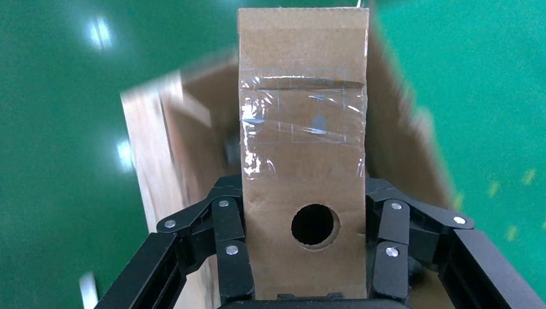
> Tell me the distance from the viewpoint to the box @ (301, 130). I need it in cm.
Judging by eye, the box @ (301, 130) is 12.6 centimeters from the camera.
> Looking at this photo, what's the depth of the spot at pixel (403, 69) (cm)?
The camera's distance to the spot at pixel (403, 69) comes out to 51.9 centimeters.
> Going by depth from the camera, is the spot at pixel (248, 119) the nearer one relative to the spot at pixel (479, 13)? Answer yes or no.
Yes.
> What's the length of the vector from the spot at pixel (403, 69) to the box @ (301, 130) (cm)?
The real-world distance between the spot at pixel (403, 69) and the box @ (301, 130) is approximately 47.0 centimeters.
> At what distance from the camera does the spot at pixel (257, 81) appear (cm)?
The estimated depth of the spot at pixel (257, 81) from the camera is 12.5 centimeters.
